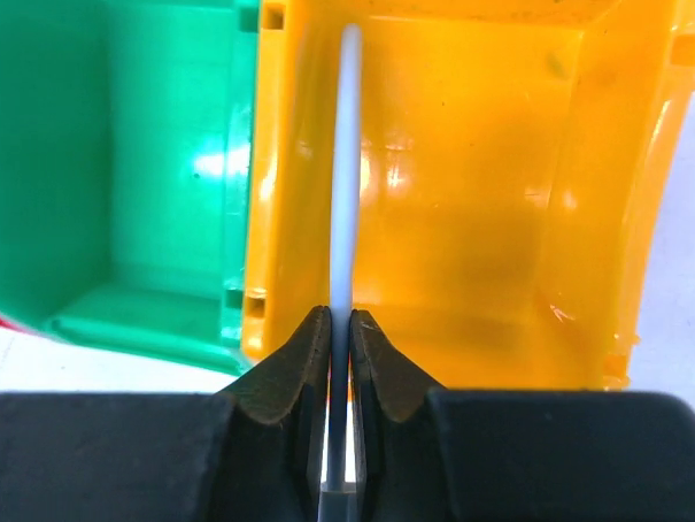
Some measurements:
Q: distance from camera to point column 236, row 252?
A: 6.0 inches
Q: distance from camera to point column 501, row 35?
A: 7.4 inches
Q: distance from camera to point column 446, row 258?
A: 8.4 inches
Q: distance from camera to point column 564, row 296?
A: 6.5 inches
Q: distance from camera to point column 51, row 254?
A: 8.1 inches
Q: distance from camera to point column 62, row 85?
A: 7.8 inches
